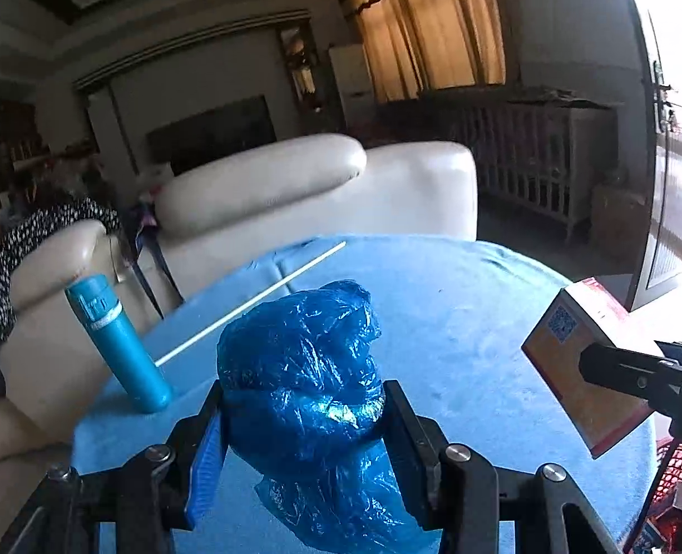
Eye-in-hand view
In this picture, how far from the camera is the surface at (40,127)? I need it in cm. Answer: 293.5 cm
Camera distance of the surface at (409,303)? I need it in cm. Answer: 58.9 cm
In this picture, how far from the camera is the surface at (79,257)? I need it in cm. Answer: 71.8 cm
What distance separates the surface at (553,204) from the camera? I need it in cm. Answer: 177.4 cm
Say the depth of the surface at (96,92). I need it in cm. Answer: 319.3 cm
